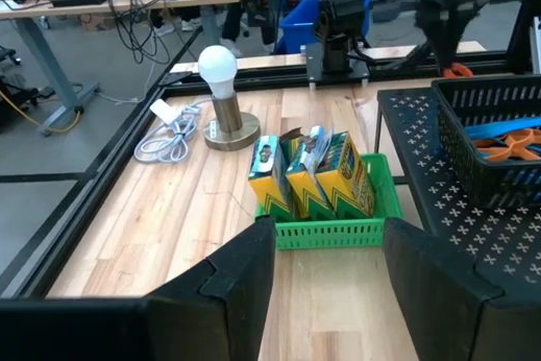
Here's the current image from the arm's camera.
(1) Estimate the left/right move needed to align the gripper with the yellow crayon box at (343, 178). [centimeters] Round it.
Solution: right: 3
(2) How far forward, along the gripper's axis, is the yellow crayon box at (343, 178) from the tips of the jaws in centimeters? Round it. Number only.
Solution: 23
